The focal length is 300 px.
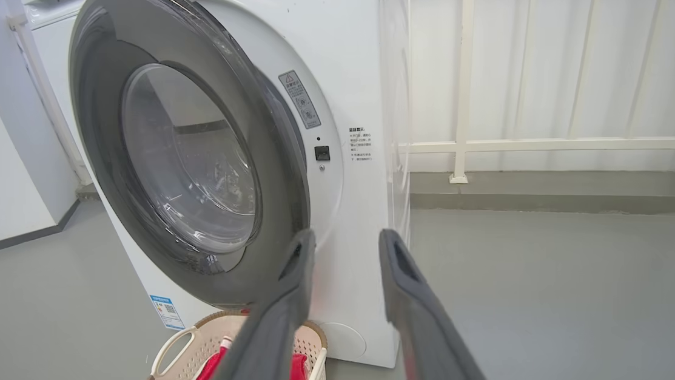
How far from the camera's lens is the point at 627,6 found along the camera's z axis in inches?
36.92

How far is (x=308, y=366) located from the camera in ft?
1.85

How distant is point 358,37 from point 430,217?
0.95 metres

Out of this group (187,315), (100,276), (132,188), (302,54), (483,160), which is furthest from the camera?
(483,160)

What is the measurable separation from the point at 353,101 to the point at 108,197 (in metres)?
0.49

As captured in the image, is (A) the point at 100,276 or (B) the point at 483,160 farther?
(B) the point at 483,160

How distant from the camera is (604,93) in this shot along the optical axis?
1054 mm

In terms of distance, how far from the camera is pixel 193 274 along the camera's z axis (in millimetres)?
550

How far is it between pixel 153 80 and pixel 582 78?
1.30m

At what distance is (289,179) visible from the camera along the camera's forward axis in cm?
35.4

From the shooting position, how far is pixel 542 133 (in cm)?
116.3

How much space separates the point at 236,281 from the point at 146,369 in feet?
1.34

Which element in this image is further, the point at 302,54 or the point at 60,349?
the point at 60,349

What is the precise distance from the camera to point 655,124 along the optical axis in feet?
3.44

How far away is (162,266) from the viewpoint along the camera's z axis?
56.8cm

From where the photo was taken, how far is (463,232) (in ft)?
3.49

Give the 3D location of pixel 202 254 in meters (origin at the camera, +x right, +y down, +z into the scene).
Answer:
(-0.244, 0.116, 0.539)

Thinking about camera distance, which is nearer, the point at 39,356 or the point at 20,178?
the point at 39,356

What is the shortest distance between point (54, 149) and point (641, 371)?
7.335 ft

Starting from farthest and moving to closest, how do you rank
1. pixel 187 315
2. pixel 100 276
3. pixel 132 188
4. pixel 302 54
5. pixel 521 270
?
pixel 100 276
pixel 521 270
pixel 187 315
pixel 132 188
pixel 302 54

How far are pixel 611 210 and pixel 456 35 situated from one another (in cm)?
85.9

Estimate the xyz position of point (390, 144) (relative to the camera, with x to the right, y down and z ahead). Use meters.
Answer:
(0.075, -0.065, 0.429)

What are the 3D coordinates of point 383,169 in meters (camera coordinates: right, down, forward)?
(0.064, -0.029, 0.416)
